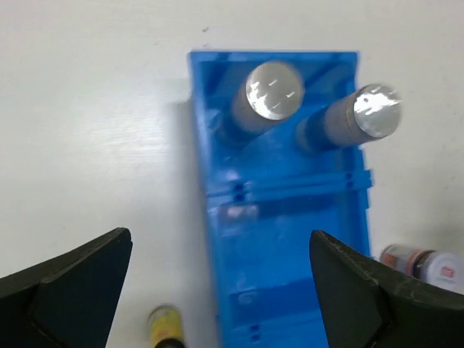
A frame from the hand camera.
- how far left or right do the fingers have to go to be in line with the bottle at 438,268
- Right by 11.1in.
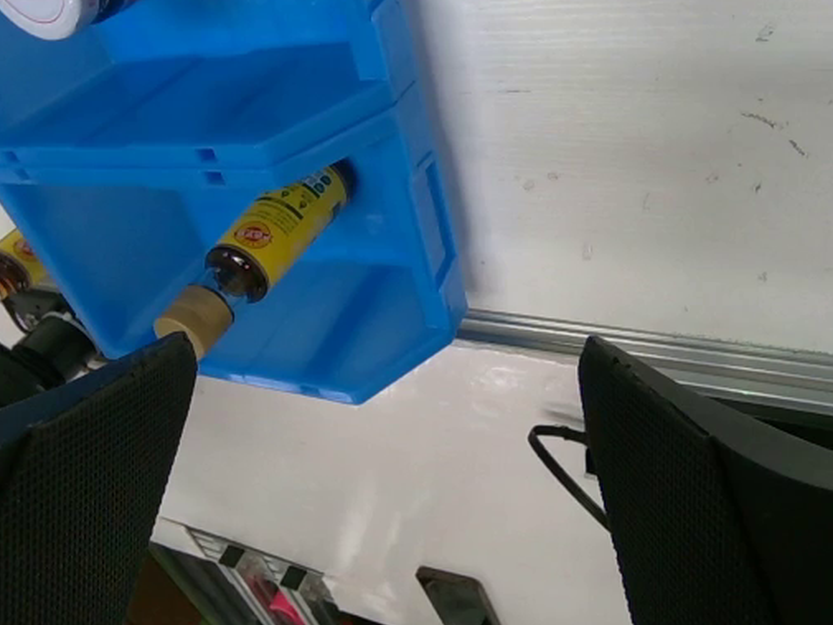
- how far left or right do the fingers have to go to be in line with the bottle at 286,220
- Left by 2.5in.
